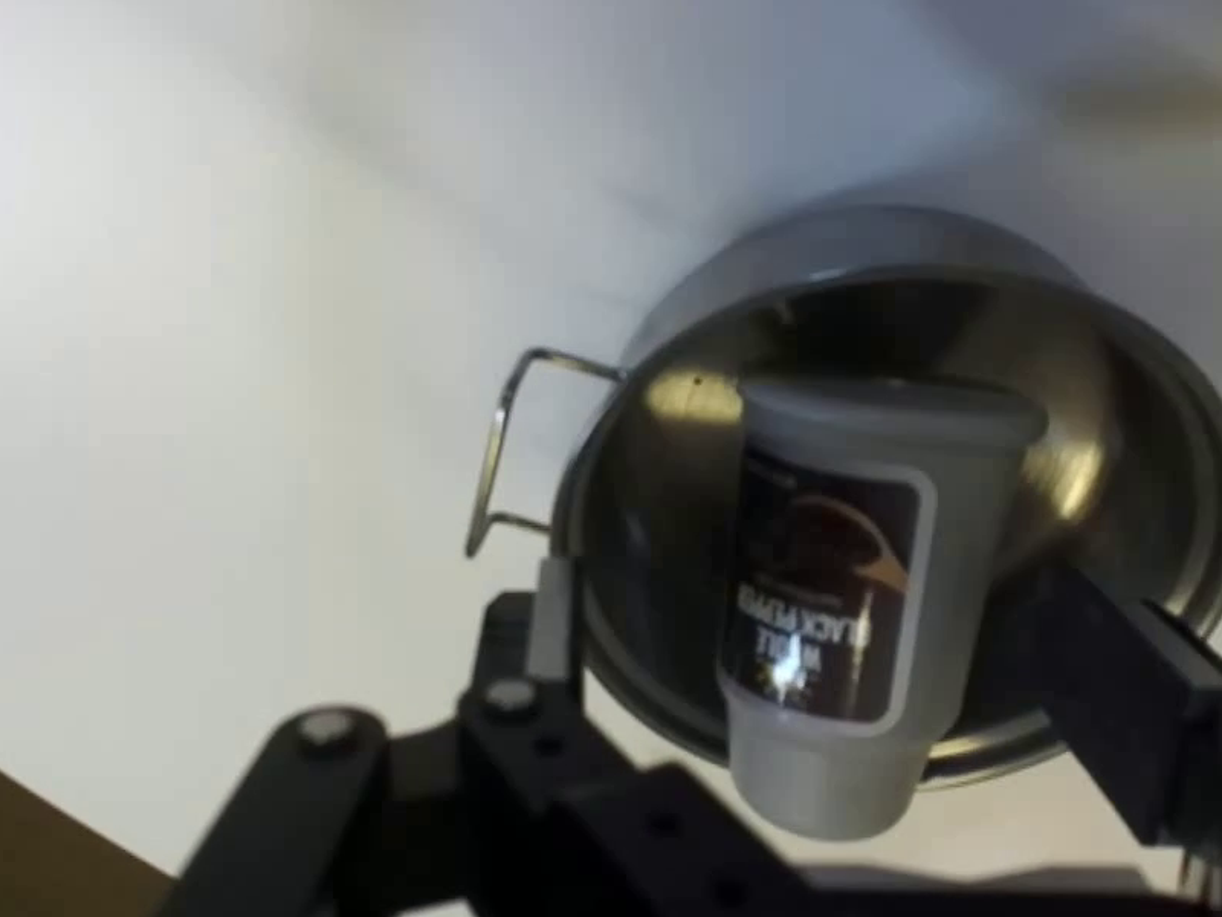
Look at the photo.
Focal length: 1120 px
### The dark pepper label seen at (822,587) is how far from the open silver pot seen at (1221,471)?
5.5cm

### Set the gripper width for the dark pepper label seen at (822,587): how wide is it?
2.6cm

### What's the camera's distance to the dark pepper label seen at (822,587)?
15.9cm

